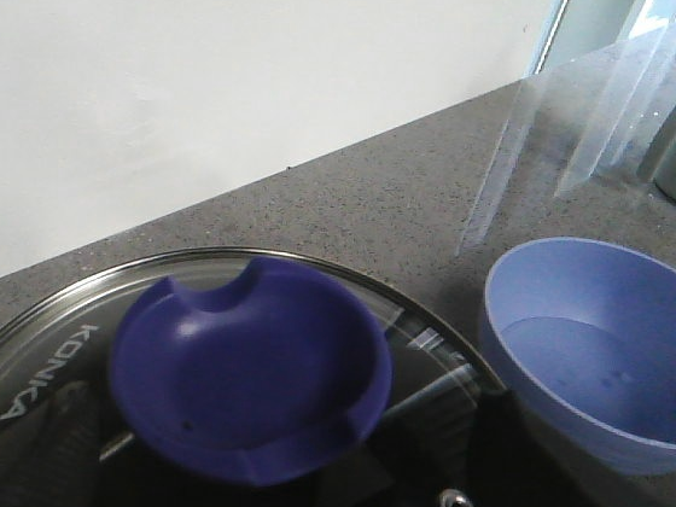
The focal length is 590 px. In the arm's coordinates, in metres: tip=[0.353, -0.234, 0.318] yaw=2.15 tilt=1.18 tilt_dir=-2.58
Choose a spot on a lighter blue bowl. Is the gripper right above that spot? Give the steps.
Lighter blue bowl: pixel (577, 319)
Where the gripper would land: (285, 442)
Offset right in the image ~ 0.202 m
Offset up in the image ~ 0.195 m
Image right, in the arm's axes = (cos(yaw), sin(yaw)) = (cos(2.15), sin(2.15)) = (-0.547, 0.837)
Image up, in the arm's axes = (-sin(yaw), cos(yaw)) = (-0.837, -0.547)
Move = offset right * image right + offset up * image up = 0.202 * (-0.547, 0.837) + 0.195 * (-0.837, -0.547) = (-0.274, 0.062) m
Target = tip + move = (0.353, -0.234) + (-0.274, 0.062) = (0.079, -0.172) m
Length of the move = sqrt((-0.274)**2 + 0.062**2) = 0.281 m
Lined up (within 0.02 m)? 0.281 >= 0.02, so no
